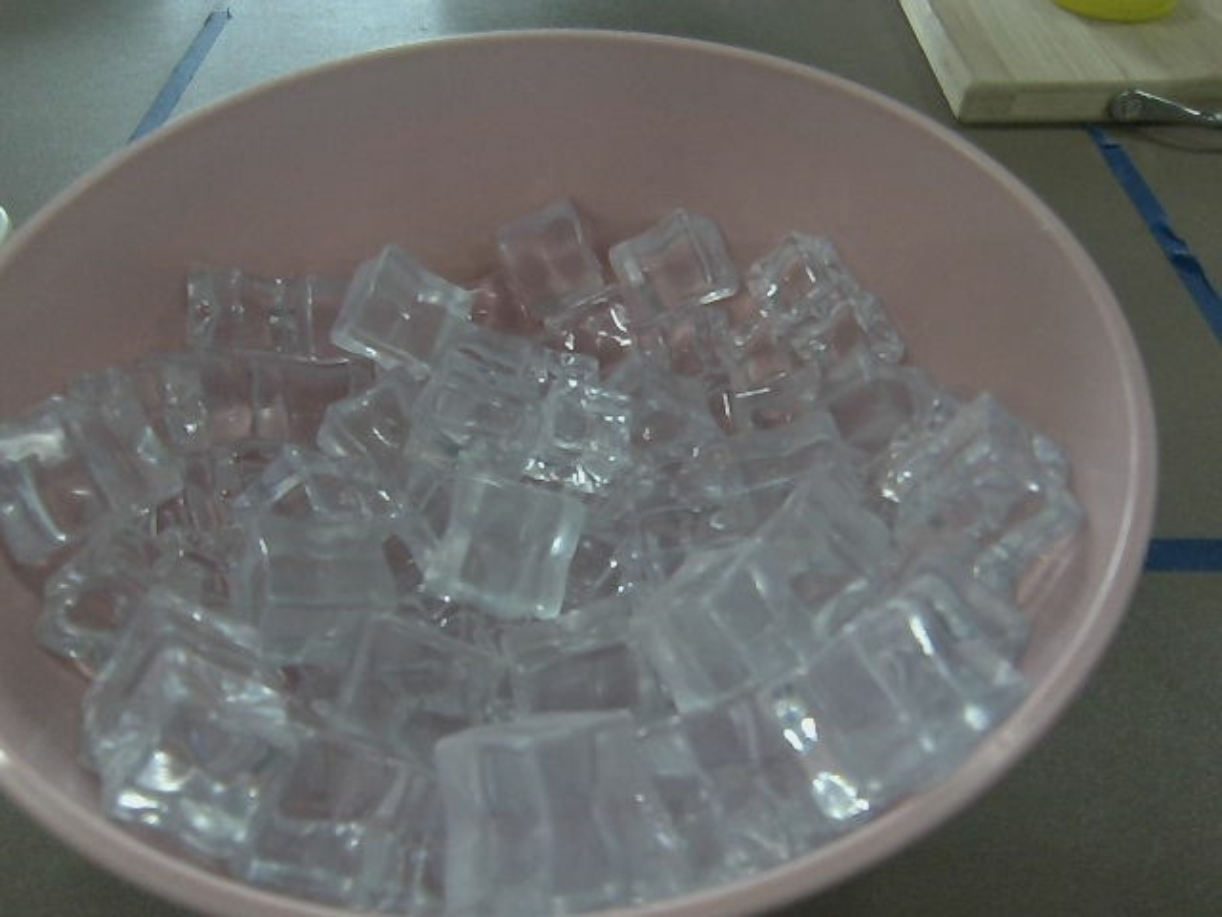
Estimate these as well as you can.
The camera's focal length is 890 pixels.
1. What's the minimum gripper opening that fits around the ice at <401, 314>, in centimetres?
2.5 centimetres.
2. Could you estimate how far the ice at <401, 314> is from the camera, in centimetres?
20.8 centimetres.
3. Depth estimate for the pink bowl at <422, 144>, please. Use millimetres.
219 millimetres.
